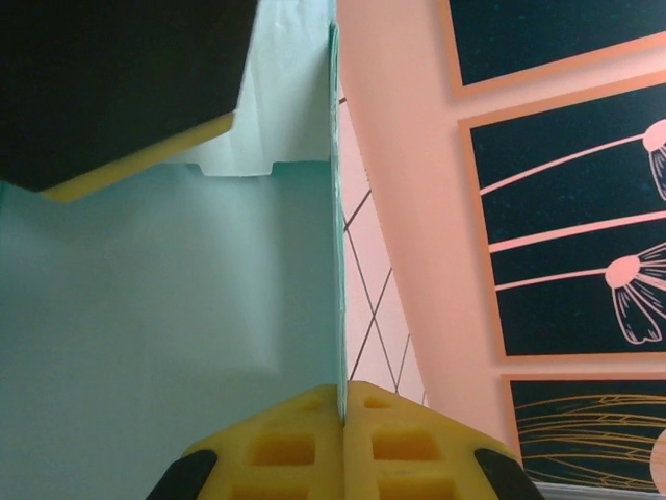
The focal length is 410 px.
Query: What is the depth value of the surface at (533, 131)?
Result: 16.4 in
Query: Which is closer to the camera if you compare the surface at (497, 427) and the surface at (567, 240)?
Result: the surface at (567, 240)
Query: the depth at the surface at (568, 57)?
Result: 15.0 in
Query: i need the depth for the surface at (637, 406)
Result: 20.7 in
